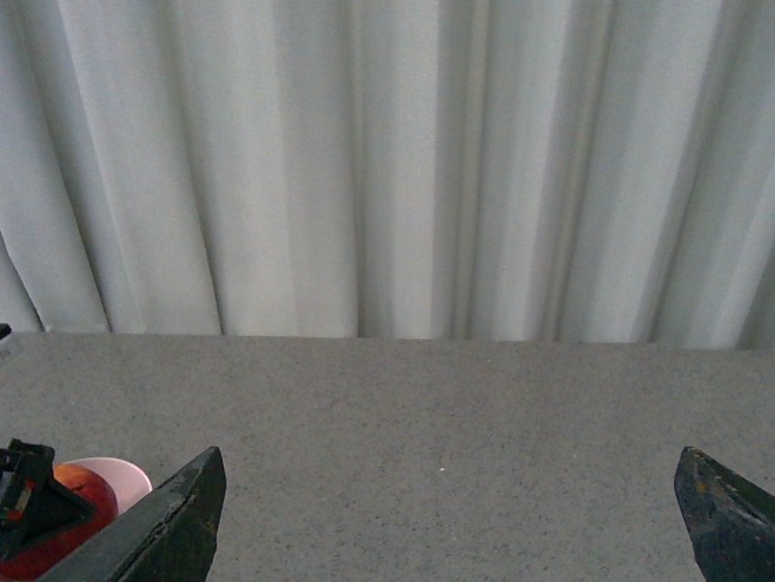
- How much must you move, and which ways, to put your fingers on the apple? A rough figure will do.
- left 24 centimetres / down 23 centimetres / forward 16 centimetres
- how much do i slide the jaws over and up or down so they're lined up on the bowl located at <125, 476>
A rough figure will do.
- left 22 centimetres / down 24 centimetres
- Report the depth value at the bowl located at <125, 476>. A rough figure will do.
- 43 centimetres
